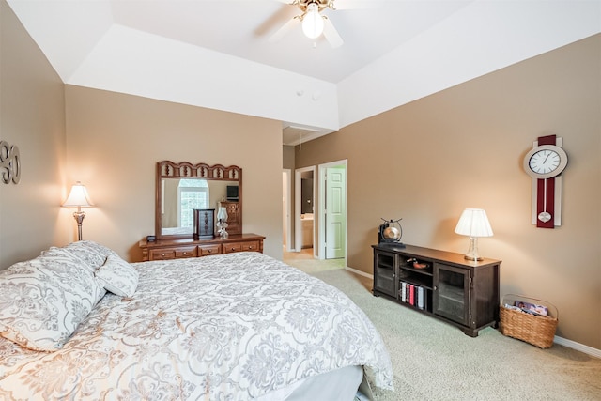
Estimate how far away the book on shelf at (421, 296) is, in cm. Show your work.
Endpoints: (420, 286), (421, 309)
Physical size ≈ 26.0 cm
Size in pixels = √((421 − 420)² + (309 − 286)²) = 23 px
Focal length ≈ 270 px
Depth = focal length × physical size / size in pixels = 270 × 26.0 / 23 = 305.2 cm
